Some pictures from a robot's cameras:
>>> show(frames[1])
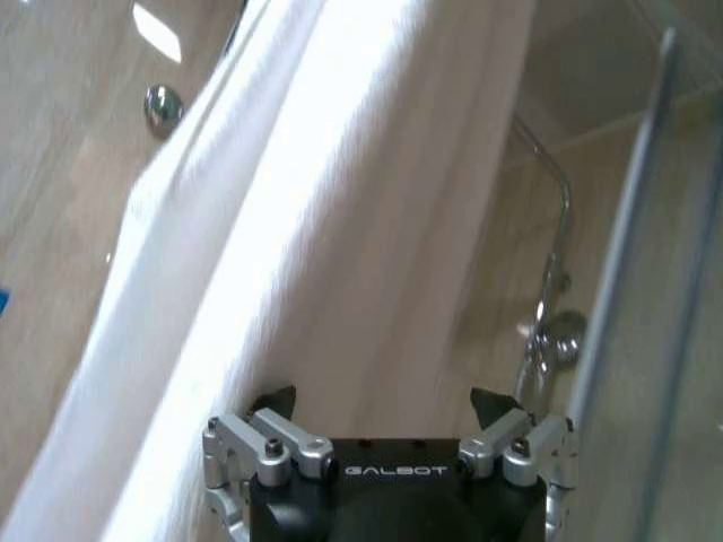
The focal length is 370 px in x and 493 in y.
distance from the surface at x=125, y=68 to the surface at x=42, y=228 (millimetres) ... 321
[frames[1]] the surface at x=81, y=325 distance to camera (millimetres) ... 783
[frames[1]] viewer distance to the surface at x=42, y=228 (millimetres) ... 770
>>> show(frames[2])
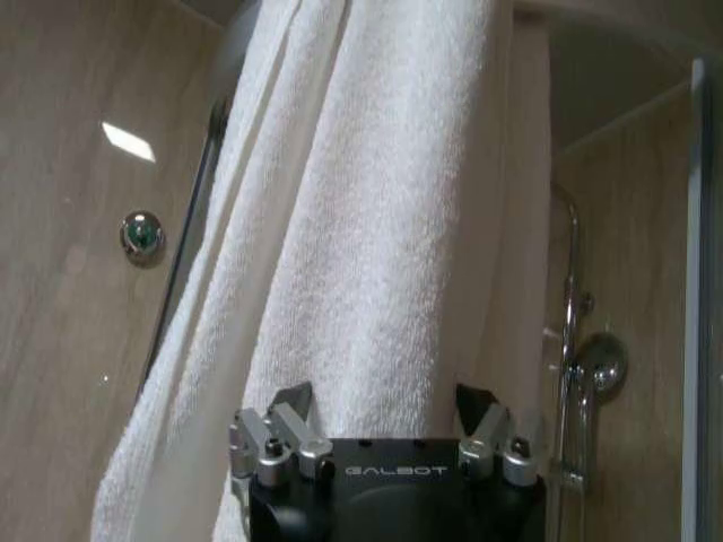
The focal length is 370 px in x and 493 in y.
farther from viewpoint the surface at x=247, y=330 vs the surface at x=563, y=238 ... surface at x=563, y=238
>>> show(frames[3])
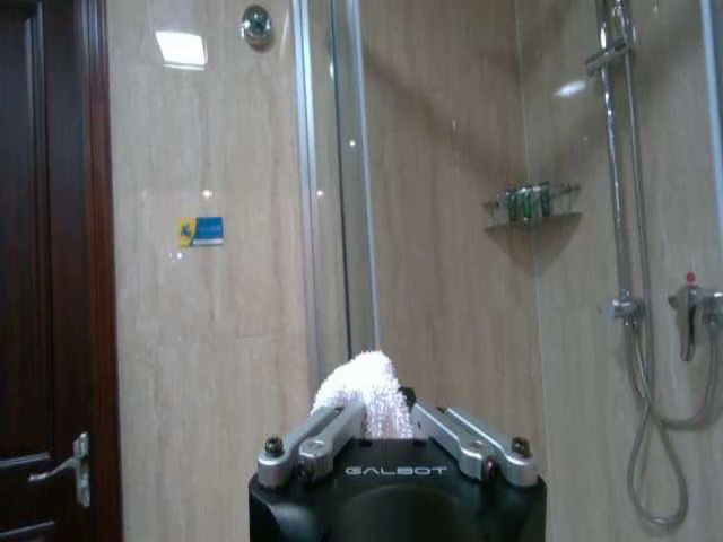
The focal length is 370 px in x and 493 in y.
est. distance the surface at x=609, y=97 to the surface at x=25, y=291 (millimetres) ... 1687
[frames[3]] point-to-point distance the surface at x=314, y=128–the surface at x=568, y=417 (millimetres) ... 1115
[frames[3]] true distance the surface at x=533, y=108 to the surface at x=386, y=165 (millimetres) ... 605
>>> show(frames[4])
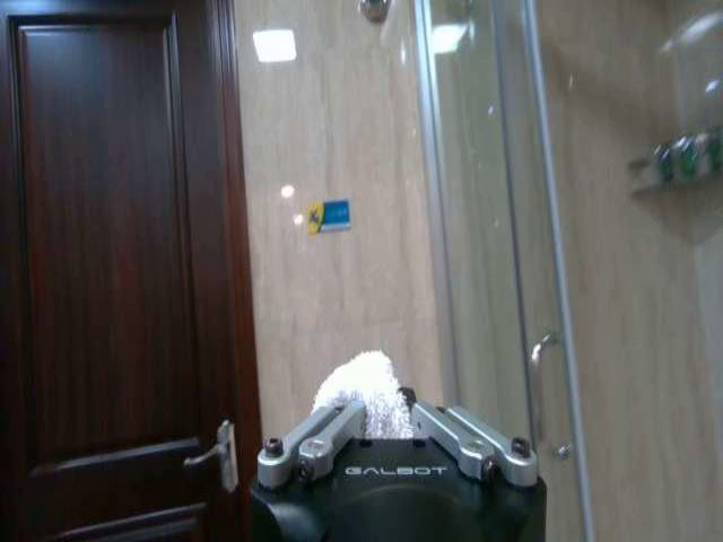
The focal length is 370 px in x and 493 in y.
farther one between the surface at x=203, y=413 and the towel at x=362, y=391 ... surface at x=203, y=413
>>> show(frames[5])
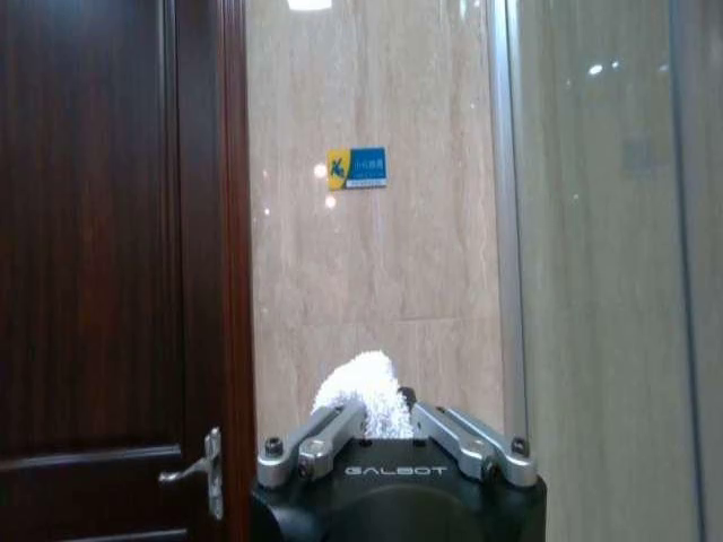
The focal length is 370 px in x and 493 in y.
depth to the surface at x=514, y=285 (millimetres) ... 737
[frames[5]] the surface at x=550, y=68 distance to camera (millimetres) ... 766
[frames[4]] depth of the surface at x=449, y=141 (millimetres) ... 1067
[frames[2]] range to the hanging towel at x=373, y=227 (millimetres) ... 228
